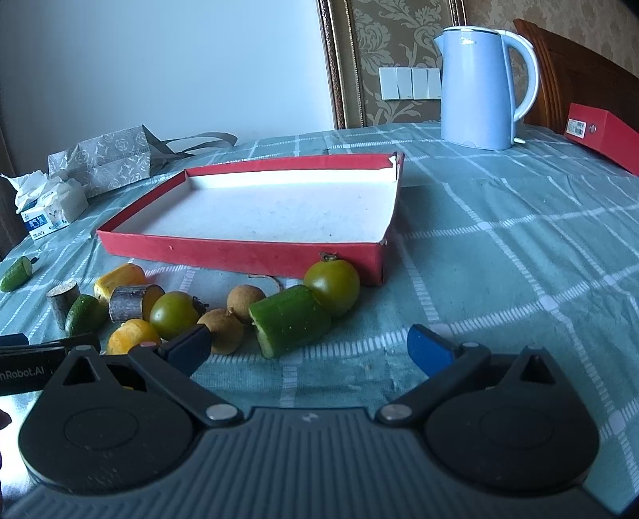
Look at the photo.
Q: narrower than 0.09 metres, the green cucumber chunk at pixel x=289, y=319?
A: Yes.
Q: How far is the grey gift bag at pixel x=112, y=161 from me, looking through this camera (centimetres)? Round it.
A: Approximately 52 centimetres.
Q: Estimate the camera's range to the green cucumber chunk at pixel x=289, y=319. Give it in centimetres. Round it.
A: Estimated at 15 centimetres.
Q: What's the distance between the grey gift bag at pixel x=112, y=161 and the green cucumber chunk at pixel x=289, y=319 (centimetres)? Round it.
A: That's roughly 60 centimetres.
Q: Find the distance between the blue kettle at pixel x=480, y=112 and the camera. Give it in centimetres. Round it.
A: About 42 centimetres from the camera.
